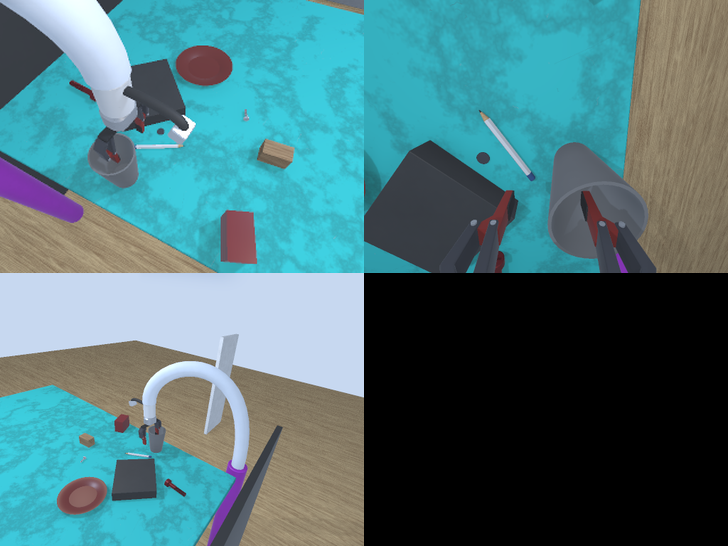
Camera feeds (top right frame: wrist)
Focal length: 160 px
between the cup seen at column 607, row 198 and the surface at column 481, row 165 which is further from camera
The surface at column 481, row 165.
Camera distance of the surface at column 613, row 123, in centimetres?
22.2 cm.
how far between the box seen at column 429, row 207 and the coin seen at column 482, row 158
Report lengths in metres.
0.094 m.
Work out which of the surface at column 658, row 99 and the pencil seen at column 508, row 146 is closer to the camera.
The pencil seen at column 508, row 146.
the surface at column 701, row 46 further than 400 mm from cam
Yep.
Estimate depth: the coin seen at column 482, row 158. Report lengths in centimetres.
23.4 cm.
